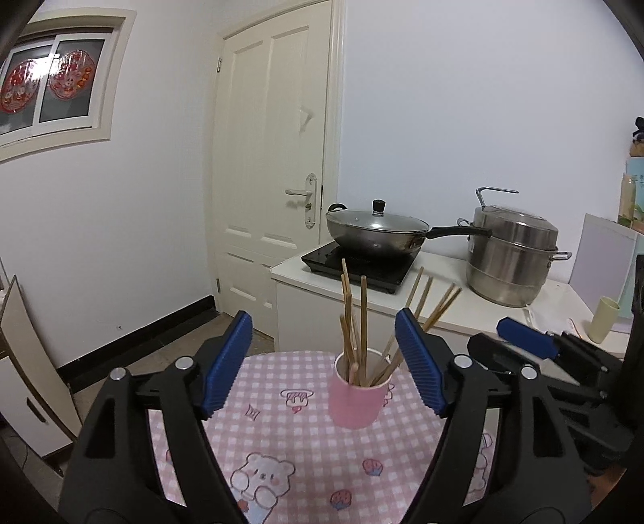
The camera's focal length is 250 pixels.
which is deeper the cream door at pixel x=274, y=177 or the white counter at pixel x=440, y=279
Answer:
The cream door
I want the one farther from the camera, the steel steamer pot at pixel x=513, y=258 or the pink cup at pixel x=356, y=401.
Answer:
The steel steamer pot
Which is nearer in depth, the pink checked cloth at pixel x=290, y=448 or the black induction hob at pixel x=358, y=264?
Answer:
The pink checked cloth
